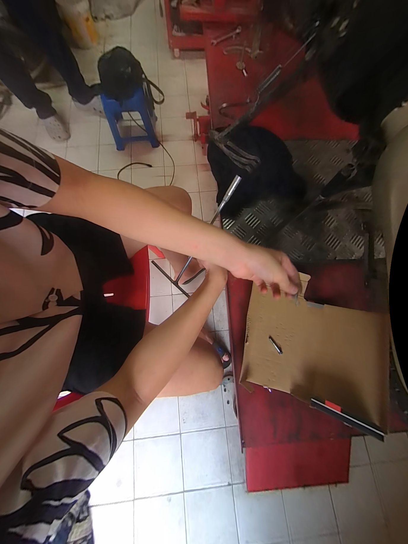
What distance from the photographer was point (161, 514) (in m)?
0.683

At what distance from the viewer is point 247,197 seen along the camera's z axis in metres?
0.484

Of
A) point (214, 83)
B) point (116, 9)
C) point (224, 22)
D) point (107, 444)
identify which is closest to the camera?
point (107, 444)

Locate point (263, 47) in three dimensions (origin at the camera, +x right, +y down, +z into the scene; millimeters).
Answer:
(204, -774, 610)

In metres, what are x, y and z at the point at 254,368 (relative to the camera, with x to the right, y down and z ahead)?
(0.112, 0.213, 0.390)

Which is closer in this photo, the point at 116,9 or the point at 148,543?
the point at 148,543

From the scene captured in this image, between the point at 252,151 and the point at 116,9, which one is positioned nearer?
the point at 252,151

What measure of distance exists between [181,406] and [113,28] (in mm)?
2539

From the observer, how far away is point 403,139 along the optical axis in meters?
0.201

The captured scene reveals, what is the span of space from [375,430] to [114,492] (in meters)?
0.976

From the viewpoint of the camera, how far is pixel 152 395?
280 mm

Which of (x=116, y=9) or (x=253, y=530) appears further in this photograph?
(x=116, y=9)

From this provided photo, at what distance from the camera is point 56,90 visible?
109.6 centimetres

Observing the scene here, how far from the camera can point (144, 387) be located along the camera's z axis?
0.274m

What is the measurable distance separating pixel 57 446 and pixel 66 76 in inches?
68.08

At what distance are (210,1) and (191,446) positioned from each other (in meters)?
1.816

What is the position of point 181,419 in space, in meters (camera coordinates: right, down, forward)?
(-0.098, 0.629, 0.757)

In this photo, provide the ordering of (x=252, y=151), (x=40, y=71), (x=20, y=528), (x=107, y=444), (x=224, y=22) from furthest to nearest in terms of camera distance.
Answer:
(x=40, y=71) > (x=224, y=22) > (x=252, y=151) > (x=107, y=444) > (x=20, y=528)

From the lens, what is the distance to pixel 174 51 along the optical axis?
1230 millimetres

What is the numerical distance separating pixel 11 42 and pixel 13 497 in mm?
1865

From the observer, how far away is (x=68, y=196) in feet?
0.774

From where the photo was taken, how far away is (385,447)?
2.302ft

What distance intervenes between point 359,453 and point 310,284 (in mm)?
822
